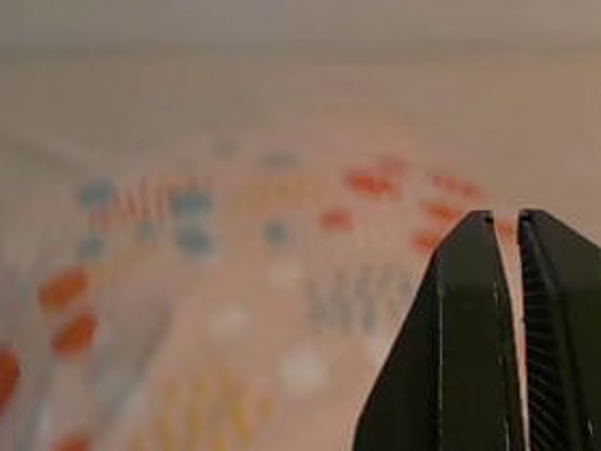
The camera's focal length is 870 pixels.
**Depth to the point at (89, 129), please. In centimetres, please. A rough figure will do.**
approx. 90 cm

**What's the z-distance of the point at (578, 243) from the camera, in centimetres? A rough figure will do.**
approx. 9 cm

**If you measured straight from the point at (110, 200) to the point at (35, 312) with a ruler, what would you get, in centimetres? A rough figure will do.**
approx. 9 cm

**whether the point at (155, 117) is farther from the viewer than the point at (76, 325)
Answer yes or no.**
yes

**Please report the distance between the lens and the point at (110, 200). In centimetres, please. A rough figure will do.**
approx. 57 cm

**Of the point at (447, 99) and the point at (35, 312), which lies nearer to the camera?**
the point at (35, 312)

**What's the spatial distance between the point at (447, 99) and the point at (578, 243), in centimetres? A rough figure will do.**
approx. 84 cm

